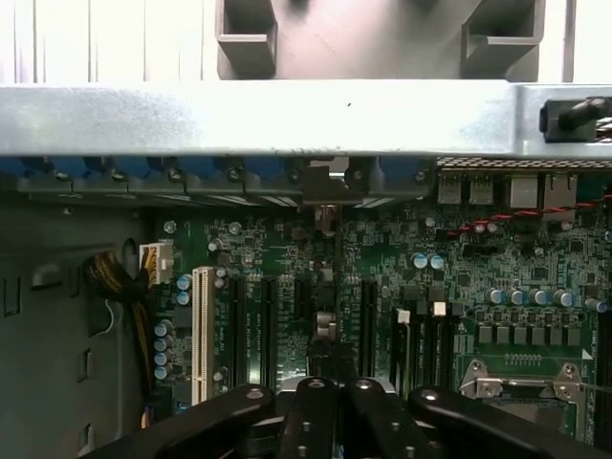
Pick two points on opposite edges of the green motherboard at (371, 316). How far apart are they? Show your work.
True size ≈ 26.8 cm
Edges: (158, 309), (597, 325)
Size in the image = √((597 - 158)² + (325 - 309)²) = 439 px
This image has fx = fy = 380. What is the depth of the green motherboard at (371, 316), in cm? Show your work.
Distance = focal length · true size / size in the image = 380 · 26.8 / 439 = 23.2 cm
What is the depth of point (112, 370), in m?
0.20
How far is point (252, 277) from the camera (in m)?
0.23
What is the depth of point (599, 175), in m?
0.20
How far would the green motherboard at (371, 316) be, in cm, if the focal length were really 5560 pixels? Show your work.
Distance = focal length · true size / size in the image = 5560 · 26.8 / 439 = 339.4 cm
